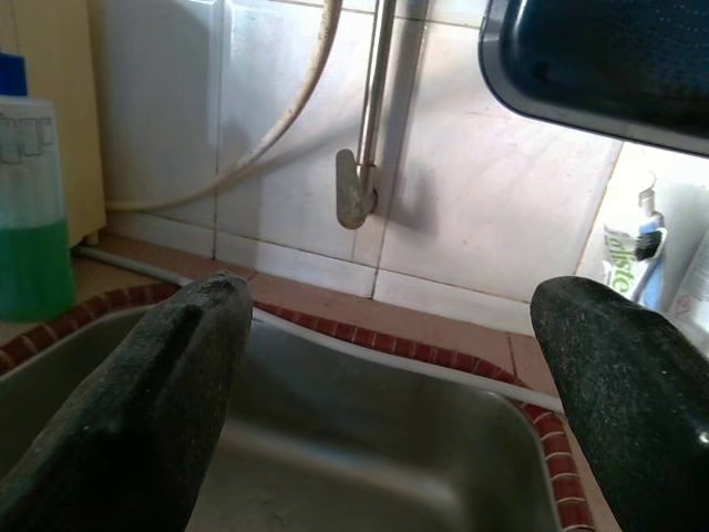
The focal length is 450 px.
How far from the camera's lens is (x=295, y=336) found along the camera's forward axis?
41.6 centimetres

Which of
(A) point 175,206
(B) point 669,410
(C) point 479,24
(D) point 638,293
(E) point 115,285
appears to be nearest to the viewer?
(B) point 669,410

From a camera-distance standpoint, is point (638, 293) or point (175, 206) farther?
point (175, 206)

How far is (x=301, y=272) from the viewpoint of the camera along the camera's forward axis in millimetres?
492

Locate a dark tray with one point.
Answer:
[605,60]

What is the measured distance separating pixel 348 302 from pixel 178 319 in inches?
15.82

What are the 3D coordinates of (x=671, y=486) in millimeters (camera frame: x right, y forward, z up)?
(44, 61, -32)

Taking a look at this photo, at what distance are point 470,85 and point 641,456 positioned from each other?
1.253ft

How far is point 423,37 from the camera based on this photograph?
1.281 feet

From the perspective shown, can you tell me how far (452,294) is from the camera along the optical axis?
0.464 metres

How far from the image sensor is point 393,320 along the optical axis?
0.449 meters

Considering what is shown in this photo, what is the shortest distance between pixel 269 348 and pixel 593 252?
1.059ft

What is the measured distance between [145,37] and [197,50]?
58 mm

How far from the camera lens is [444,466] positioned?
0.411 m

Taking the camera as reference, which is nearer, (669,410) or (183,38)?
(669,410)

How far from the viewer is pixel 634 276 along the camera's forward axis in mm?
314

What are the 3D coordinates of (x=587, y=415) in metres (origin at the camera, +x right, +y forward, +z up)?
(0.043, 0.080, -0.028)

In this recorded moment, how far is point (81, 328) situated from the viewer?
0.377m
